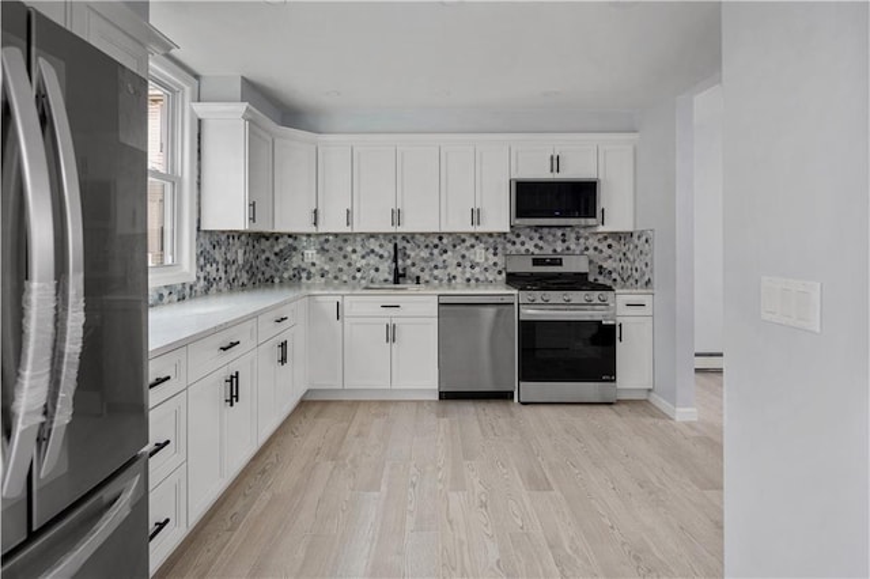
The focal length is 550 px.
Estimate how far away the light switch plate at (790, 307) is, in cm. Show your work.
Opposite edges: (760, 304), (820, 304)
Real size ~ 15.6 cm
Size in the image = 820 - 760 = 60 px
Distance from the camera = focal length * real size / size in the image = 550 * 15.6 / 60 = 143.0 cm
